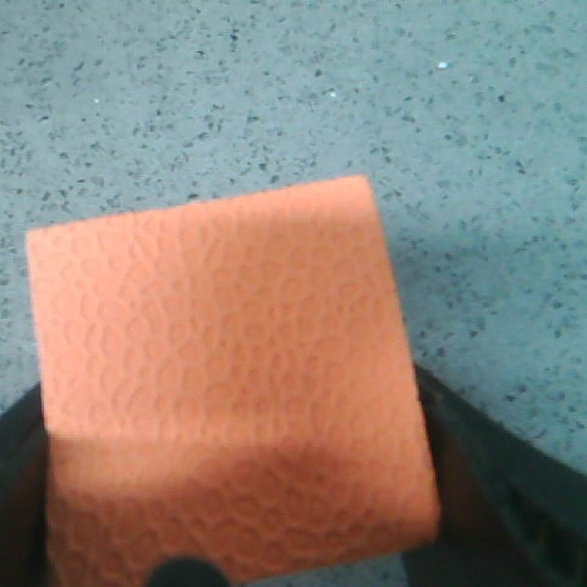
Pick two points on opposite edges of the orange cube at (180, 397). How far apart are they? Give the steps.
Real size ≈ 5.6 cm
Endpoints: (44, 420), (411, 360)
Size in the image = √((411 - 44)² + (420 - 360)²) = 372 px
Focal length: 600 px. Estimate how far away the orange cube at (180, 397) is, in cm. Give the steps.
Depth = focal length · real size / size in the image = 600 · 5.6 / 372 = 9.0 cm
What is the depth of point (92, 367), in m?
0.091
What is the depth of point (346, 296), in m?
0.095
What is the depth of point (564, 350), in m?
0.155
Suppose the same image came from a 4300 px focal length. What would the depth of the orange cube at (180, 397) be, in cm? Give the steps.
Depth = focal length · real size / size in the image = 4300 · 5.6 / 372 = 64.7 cm
